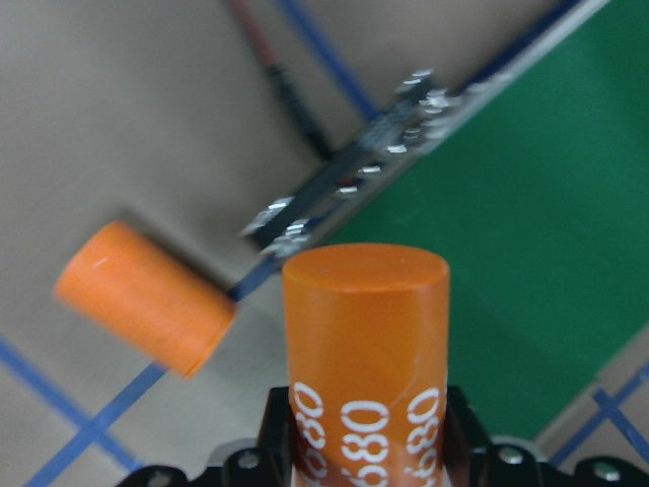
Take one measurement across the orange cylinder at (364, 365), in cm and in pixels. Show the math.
True size ~ 4.3 cm
Edges: (288, 365), (446, 365)
Size in the image = 446 - 288 = 158 px
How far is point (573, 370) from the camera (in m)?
0.234
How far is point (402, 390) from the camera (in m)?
0.117
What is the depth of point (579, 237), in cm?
22.8
